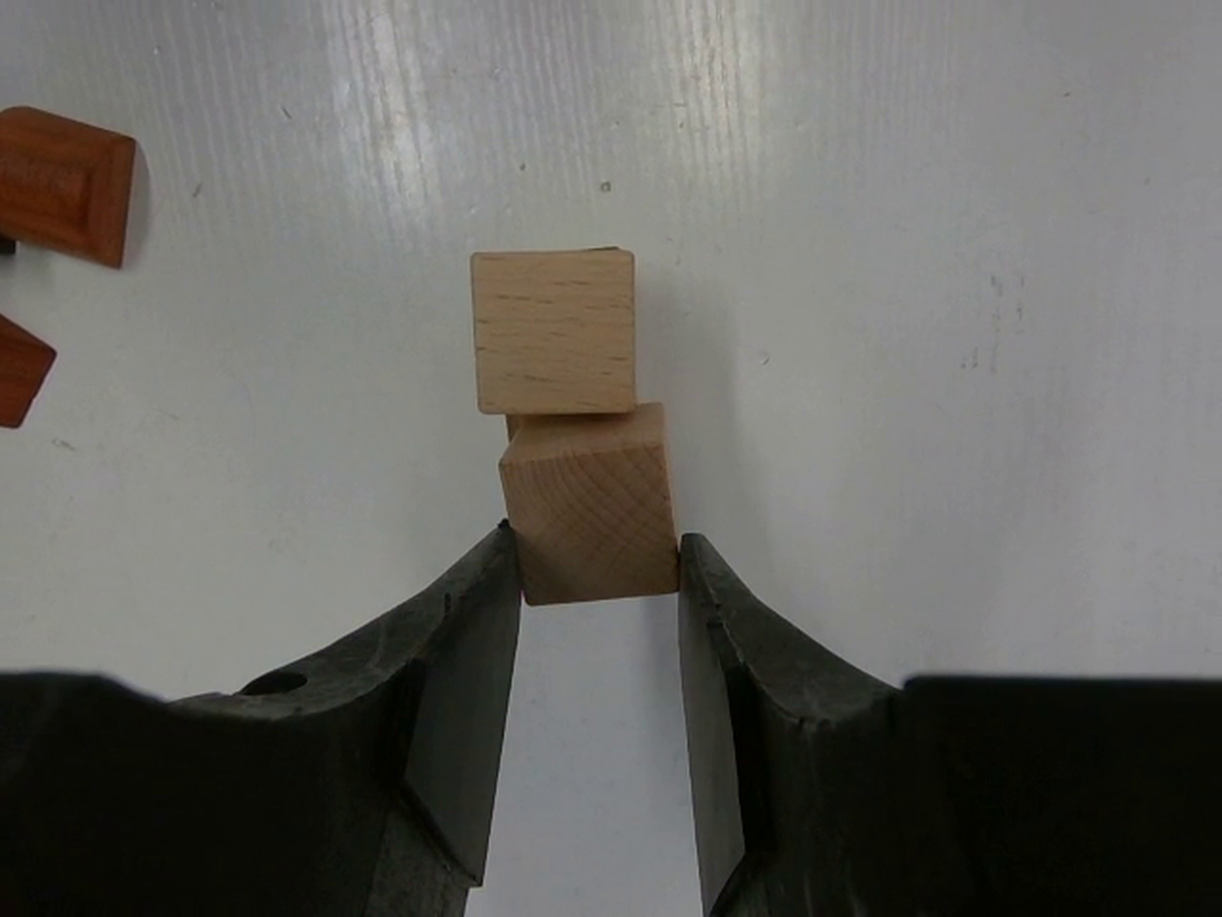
Can you tell me whether the darker brown block at <65, 170> or the tan cube at <587, 478> is closer to the camera? the tan cube
open gripper how much for the tan cube at <587, 478>, in centimeters? 2.9 cm
What is the direct line distance between the tan cube at <587, 478> and the darker brown block at <65, 170>, in centimeters? 16.5 cm
